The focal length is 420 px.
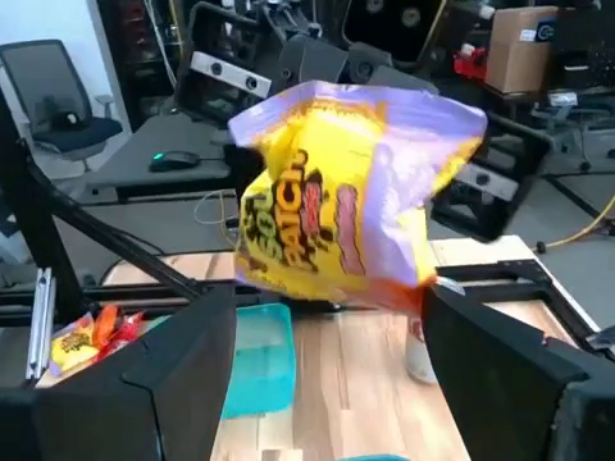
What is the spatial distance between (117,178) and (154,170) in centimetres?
9.4

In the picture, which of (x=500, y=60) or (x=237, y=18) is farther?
(x=500, y=60)

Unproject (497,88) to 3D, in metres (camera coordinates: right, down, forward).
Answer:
(0.986, -0.736, 2.179)

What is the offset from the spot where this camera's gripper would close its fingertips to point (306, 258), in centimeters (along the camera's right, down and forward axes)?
(-0.7, -1.1, 0.7)

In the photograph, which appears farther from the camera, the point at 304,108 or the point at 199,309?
the point at 304,108

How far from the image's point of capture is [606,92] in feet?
6.641

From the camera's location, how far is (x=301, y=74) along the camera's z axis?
18.7 cm

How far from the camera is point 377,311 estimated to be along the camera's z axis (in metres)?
0.638

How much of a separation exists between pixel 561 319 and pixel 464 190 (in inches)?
19.37

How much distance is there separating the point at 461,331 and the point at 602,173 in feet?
12.051

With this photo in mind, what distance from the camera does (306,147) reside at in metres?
0.110

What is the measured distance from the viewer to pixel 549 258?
2.188m

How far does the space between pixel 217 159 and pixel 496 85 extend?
5.796 ft

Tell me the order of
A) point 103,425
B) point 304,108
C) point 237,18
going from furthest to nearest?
point 237,18 > point 304,108 > point 103,425

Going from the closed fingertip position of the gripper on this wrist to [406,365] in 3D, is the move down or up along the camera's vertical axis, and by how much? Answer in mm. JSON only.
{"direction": "down", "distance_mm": 153}

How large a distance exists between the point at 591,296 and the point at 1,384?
8.392 ft

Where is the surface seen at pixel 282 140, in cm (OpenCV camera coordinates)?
(-0.7, -2.5, 11.7)

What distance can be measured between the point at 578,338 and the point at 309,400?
1.191 ft

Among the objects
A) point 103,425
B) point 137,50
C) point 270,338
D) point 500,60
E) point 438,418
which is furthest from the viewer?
point 137,50

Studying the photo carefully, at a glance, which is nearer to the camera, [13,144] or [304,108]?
[304,108]

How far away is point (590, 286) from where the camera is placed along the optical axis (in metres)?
1.966

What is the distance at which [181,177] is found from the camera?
1010mm

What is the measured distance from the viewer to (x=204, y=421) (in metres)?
0.079

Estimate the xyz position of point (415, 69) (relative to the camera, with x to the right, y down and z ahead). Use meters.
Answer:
(0.054, -0.081, 0.210)

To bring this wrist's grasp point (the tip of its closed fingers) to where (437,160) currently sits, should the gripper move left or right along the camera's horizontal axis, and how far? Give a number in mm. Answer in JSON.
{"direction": "right", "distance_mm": 26}

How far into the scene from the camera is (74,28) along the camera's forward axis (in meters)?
2.943

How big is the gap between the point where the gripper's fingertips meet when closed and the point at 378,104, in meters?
0.054
